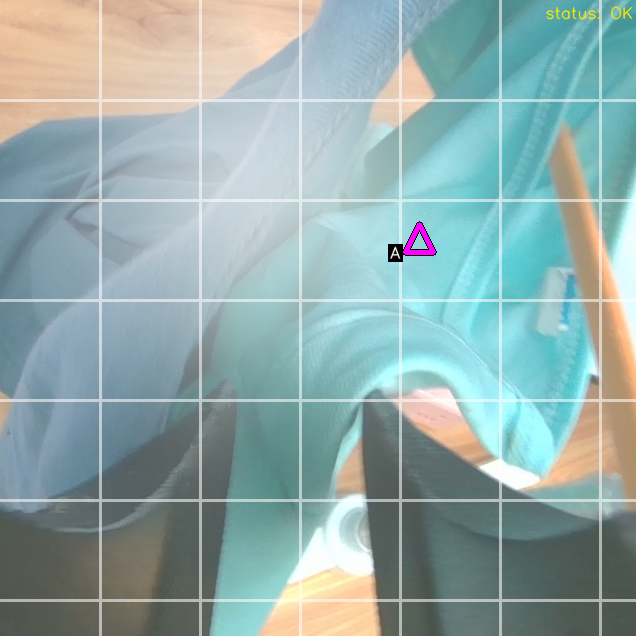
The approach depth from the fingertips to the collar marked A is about 48 millimeters.
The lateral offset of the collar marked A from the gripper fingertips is 36 millimeters right.
